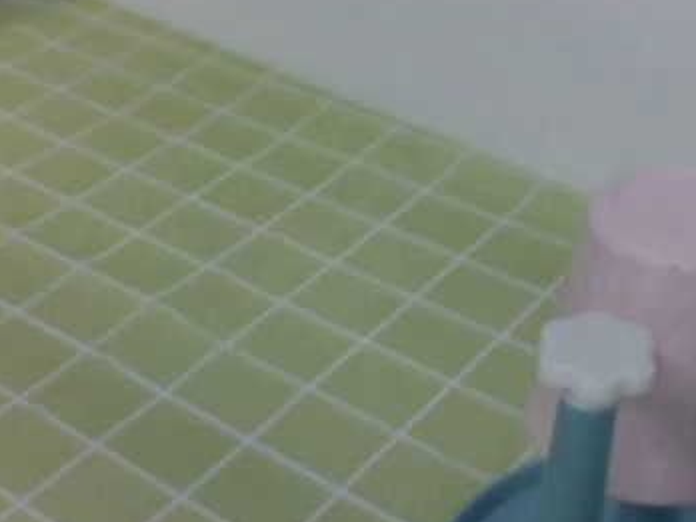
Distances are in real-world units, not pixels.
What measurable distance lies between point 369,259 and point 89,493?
0.639 feet

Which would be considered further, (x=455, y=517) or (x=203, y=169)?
(x=203, y=169)

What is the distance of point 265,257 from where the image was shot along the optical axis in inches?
23.70

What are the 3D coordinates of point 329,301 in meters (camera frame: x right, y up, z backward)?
(-0.009, -0.019, -0.573)

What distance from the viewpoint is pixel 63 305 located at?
573 millimetres

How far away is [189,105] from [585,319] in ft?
1.43

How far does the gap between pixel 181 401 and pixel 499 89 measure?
0.843ft

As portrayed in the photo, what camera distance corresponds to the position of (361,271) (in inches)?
23.31

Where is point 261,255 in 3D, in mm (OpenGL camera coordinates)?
(-43, 3, -604)

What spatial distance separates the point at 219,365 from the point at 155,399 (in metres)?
0.03

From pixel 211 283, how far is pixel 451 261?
0.12 meters

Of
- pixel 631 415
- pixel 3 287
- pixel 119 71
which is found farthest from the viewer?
pixel 119 71

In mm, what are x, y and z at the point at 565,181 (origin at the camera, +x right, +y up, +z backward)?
(116, 43, -656)

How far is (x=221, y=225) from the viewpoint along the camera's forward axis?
0.62 meters

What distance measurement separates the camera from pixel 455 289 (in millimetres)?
581

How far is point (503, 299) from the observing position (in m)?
0.57

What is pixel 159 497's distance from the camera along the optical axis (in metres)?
0.47

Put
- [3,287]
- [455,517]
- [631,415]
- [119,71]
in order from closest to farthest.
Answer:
1. [631,415]
2. [455,517]
3. [3,287]
4. [119,71]

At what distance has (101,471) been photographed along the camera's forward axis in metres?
0.48

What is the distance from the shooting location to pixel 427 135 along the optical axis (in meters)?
0.69

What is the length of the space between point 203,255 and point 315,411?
128mm

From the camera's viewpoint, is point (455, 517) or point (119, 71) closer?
point (455, 517)

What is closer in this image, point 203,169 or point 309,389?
point 309,389
